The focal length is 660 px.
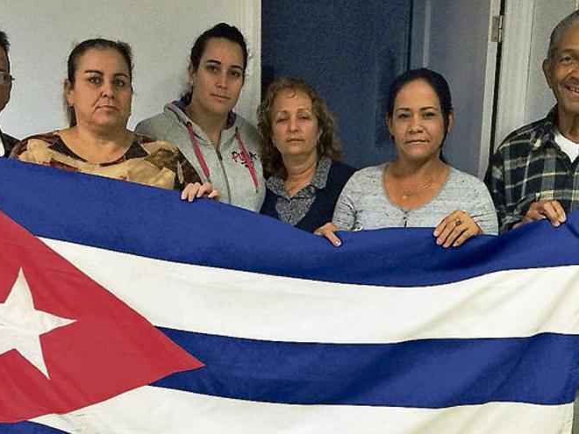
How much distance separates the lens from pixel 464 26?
2856 millimetres

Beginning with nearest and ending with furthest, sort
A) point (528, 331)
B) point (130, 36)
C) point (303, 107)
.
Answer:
point (528, 331) < point (303, 107) < point (130, 36)

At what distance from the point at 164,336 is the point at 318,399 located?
0.41 metres

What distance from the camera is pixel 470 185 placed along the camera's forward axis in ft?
5.69

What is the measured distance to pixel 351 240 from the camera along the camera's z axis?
5.37 ft

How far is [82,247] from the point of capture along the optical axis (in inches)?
64.1

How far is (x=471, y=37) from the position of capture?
278 centimetres

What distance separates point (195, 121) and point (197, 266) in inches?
27.3

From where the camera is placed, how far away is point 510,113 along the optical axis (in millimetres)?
2590

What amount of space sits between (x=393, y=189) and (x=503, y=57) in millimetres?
1095

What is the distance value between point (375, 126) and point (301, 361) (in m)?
2.01

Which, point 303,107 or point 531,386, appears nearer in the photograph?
point 531,386

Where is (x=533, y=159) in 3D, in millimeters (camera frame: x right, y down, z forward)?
(683, -162, 1821)

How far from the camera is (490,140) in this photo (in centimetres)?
268

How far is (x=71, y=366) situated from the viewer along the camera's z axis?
5.34 ft

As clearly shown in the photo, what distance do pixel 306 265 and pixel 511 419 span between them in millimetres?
615

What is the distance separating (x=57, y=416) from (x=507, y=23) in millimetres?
2086

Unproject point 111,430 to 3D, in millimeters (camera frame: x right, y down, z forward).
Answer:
(-434, 523, 1627)

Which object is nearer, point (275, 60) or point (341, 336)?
point (341, 336)

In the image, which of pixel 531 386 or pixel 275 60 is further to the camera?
pixel 275 60

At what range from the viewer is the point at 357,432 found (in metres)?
1.60

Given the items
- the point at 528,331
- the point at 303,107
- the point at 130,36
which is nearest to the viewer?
the point at 528,331

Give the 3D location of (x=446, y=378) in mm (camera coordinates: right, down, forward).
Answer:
(377, 389, 1575)
